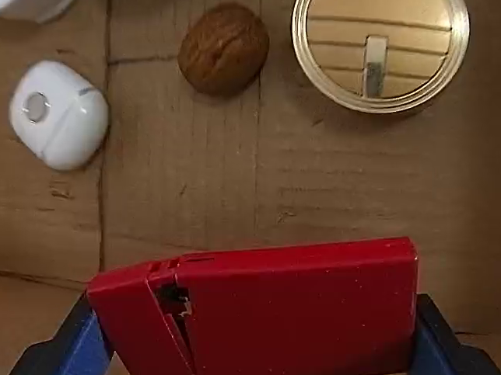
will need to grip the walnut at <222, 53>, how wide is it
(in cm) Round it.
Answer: That'd be about 3 cm.
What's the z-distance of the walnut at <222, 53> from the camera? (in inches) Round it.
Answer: Estimated at 8 in.
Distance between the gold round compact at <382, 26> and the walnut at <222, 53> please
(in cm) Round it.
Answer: It comes to 7 cm.
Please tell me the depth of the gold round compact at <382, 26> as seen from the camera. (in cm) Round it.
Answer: Estimated at 16 cm.
